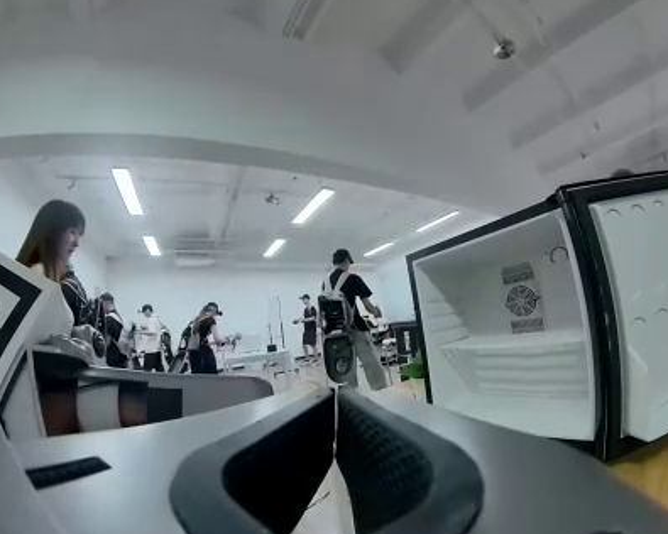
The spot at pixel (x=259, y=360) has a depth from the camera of 3.02 m.
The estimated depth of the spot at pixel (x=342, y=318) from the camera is 2.37 m.
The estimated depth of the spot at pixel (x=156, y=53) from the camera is 1.17 m.
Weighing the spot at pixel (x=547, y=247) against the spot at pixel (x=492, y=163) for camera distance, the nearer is the spot at pixel (x=547, y=247).
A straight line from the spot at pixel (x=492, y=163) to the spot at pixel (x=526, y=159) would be 1.06 m long.
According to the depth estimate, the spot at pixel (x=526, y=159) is 3.26 m from the camera.
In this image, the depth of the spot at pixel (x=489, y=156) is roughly 2.90 m.
